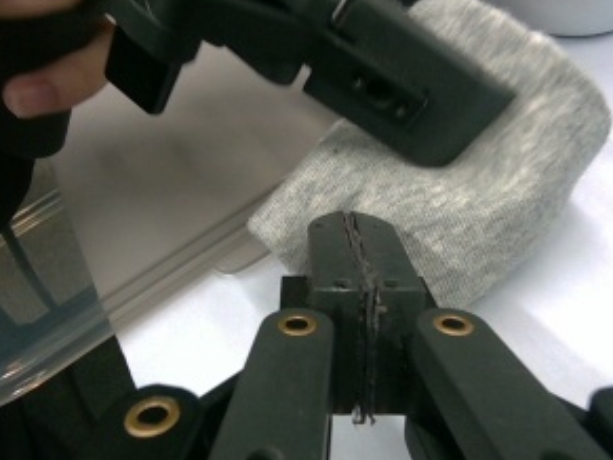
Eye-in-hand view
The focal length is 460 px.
The depth at point (329, 184) is 0.11 meters.
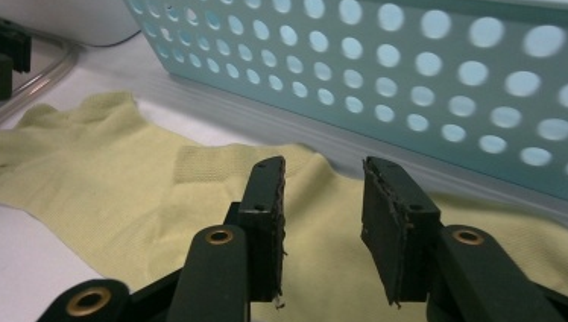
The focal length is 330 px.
The depth at the sock at (128, 201) is 0.17 meters.
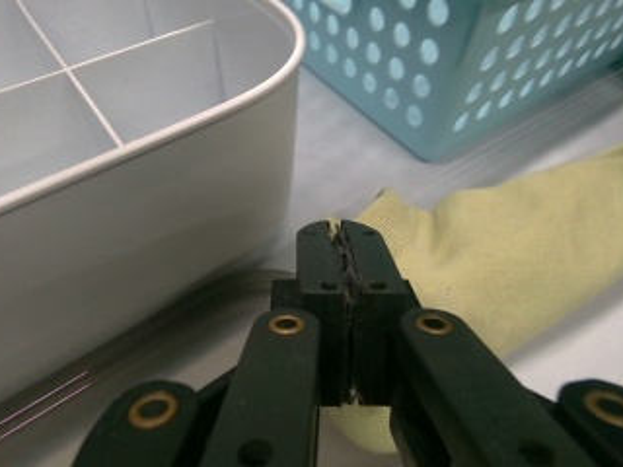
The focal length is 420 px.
The depth at the white divided organizer at (74, 195) is 0.09 meters.
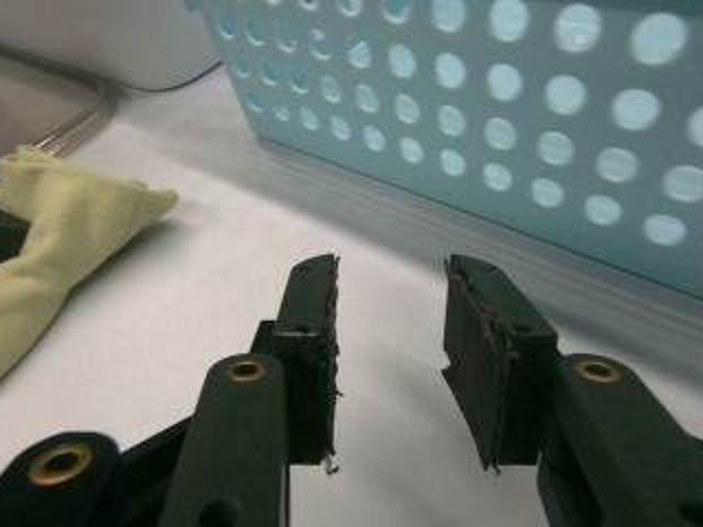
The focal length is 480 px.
The depth at the blue basket at (565, 132) is 0.12 meters.
